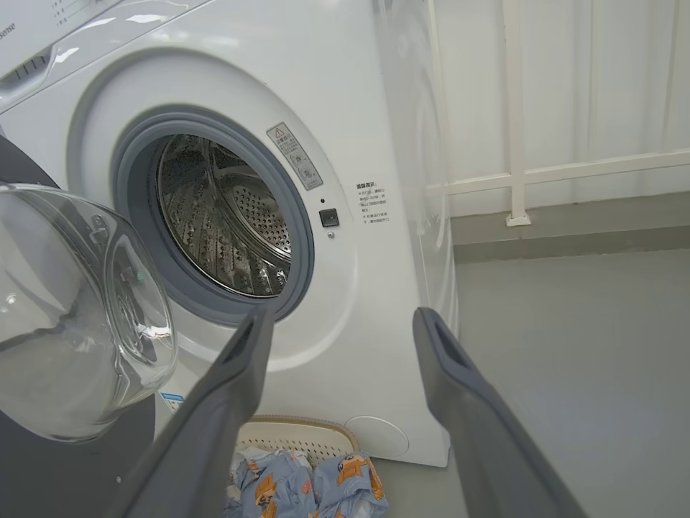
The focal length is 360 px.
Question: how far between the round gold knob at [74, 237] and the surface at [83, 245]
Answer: The camera can't see the round gold knob from here.

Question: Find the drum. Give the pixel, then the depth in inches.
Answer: [223, 216], 32.9in

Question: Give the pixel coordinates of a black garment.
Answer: I don't see a black garment.

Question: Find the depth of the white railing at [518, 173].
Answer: It's about 41.9in away.

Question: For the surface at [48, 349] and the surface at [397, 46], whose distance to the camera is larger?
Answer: The surface at [397, 46] is further.

